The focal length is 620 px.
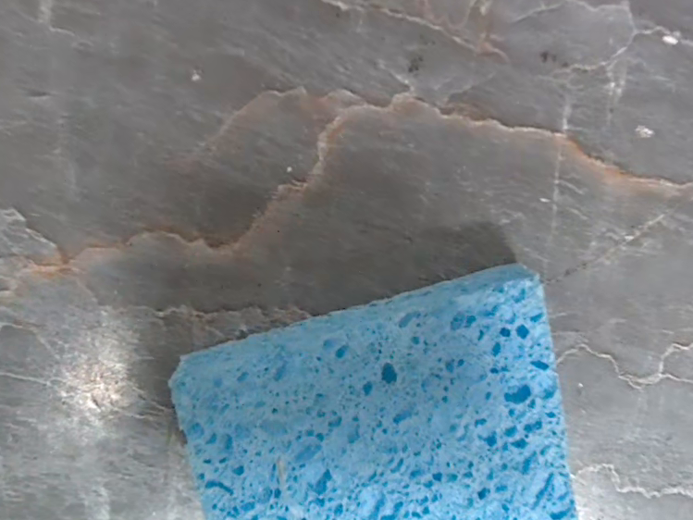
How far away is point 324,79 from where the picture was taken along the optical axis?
127mm

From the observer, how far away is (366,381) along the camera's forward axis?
12.3 cm

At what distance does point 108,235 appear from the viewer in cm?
12.7

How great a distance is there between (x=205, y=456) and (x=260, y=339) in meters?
0.024

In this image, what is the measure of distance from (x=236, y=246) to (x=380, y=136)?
3.7 centimetres

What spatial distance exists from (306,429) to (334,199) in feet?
0.146

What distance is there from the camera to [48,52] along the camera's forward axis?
122mm

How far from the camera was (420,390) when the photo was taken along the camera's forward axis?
12.5 cm

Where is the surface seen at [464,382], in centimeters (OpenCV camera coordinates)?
(2.4, 2.3, 12.6)

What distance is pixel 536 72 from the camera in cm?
13.2

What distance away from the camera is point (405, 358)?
0.124m

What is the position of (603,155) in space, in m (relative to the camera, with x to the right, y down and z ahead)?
(0.056, -0.021, 0.136)

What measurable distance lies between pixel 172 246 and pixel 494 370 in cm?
7.0

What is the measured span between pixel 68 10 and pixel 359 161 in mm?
63

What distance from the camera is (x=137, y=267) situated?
12.9cm

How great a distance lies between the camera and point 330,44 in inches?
4.99

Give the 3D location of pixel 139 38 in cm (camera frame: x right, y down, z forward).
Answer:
(-4.1, -4.1, 12.3)

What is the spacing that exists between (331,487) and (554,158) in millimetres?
80
